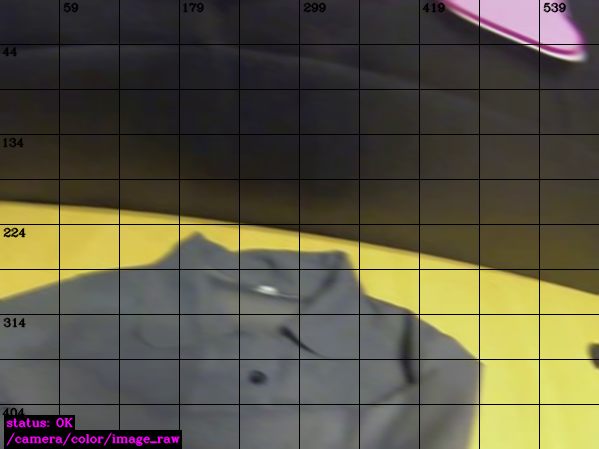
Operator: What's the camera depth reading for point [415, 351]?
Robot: 37.3 centimetres
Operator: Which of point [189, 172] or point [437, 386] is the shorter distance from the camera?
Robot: point [437, 386]
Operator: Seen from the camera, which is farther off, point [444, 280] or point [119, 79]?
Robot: point [444, 280]
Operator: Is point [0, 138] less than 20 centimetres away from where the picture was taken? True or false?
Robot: false
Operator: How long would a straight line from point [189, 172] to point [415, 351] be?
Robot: 30.6 centimetres
